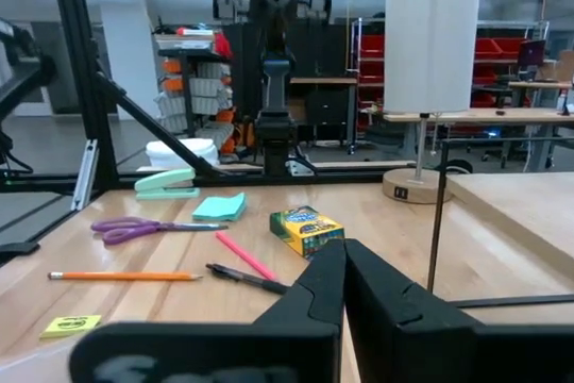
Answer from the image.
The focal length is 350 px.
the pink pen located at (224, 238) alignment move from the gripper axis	13.3cm left, then 18.5cm down
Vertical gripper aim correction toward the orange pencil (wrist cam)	down
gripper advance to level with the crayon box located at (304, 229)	33.6cm
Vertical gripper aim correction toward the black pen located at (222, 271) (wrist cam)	down
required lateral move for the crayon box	left
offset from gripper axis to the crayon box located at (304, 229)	1.6cm left, then 16.0cm down
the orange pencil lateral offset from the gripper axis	31.8cm left
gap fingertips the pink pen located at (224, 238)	42.3cm
